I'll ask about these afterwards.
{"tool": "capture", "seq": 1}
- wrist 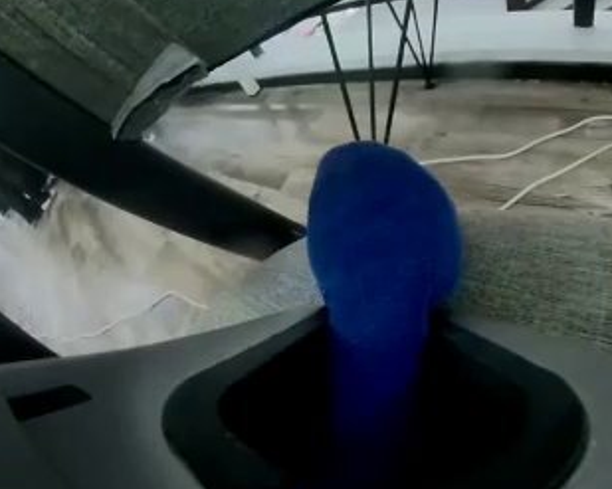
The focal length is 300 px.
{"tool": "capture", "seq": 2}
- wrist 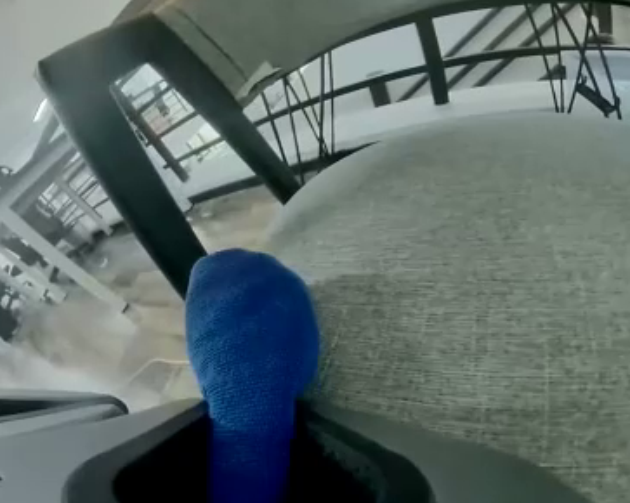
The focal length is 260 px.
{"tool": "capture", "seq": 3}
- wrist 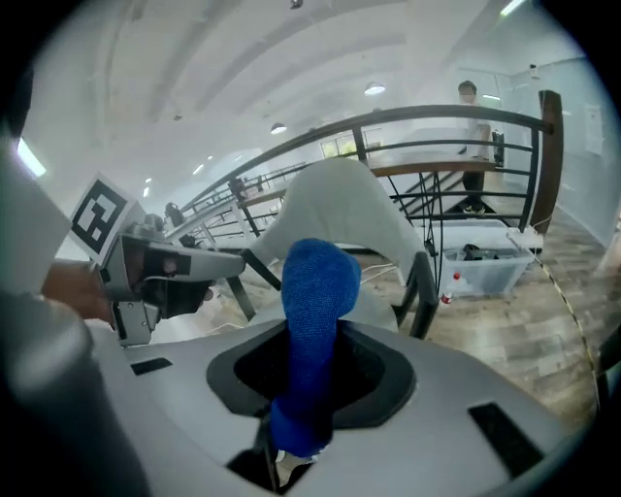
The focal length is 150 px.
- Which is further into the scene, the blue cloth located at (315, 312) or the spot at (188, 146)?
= spot at (188, 146)
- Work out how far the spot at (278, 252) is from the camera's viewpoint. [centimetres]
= 52.1
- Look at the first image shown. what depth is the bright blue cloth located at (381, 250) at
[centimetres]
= 9.8
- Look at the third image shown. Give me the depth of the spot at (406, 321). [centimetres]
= 64.7
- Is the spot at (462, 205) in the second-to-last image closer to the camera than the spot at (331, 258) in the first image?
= No
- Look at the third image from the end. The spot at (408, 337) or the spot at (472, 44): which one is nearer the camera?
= spot at (408, 337)
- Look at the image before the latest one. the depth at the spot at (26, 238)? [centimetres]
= 61.5
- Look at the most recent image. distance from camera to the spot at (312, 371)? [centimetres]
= 7.6
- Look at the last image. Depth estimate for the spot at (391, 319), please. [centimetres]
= 31.4
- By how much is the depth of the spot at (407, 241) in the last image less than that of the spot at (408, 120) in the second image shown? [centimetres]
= 69.7
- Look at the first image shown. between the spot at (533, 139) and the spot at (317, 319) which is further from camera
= spot at (533, 139)
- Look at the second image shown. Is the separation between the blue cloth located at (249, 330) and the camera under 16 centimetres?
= Yes
